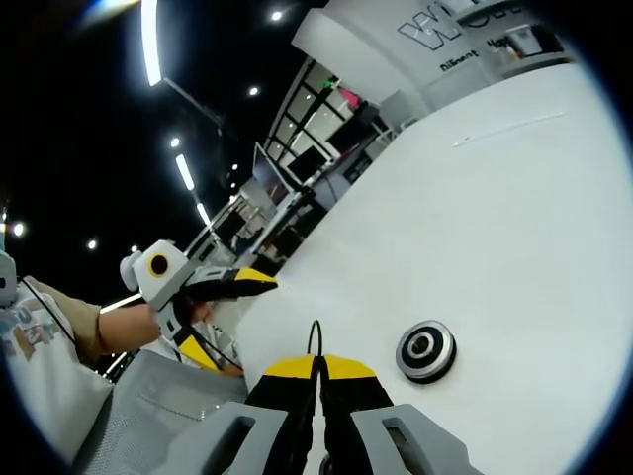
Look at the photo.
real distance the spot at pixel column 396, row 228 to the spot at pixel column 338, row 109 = 3.63 meters
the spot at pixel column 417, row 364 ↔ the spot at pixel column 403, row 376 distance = 0.03 meters
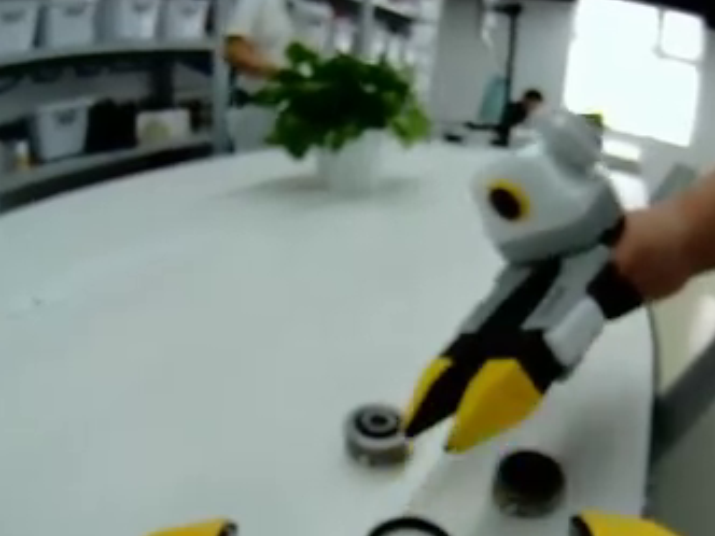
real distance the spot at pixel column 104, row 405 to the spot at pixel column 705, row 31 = 5.67 meters
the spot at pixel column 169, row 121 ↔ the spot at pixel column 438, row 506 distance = 2.62 meters
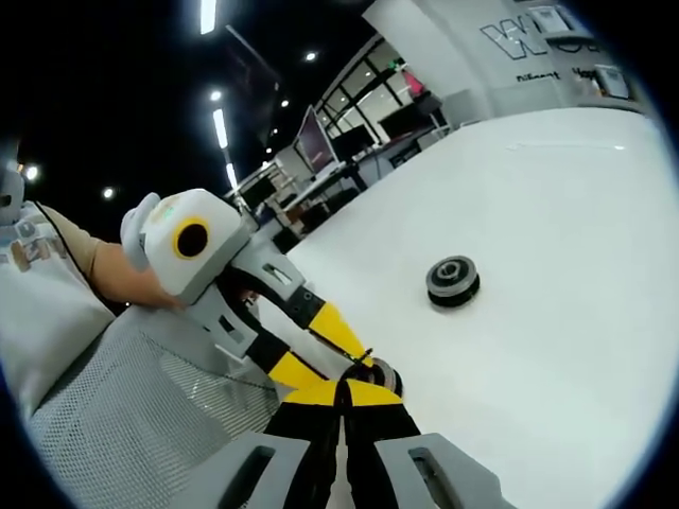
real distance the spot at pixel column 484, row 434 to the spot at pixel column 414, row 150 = 2.40 meters
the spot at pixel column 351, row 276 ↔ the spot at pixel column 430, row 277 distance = 0.13 meters
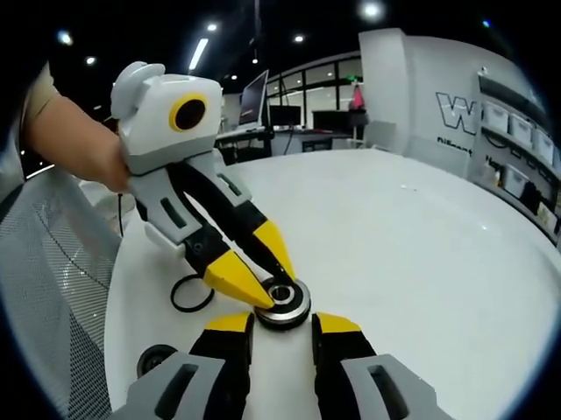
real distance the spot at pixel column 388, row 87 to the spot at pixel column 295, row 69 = 2.56 meters
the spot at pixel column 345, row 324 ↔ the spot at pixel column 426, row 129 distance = 2.52 meters
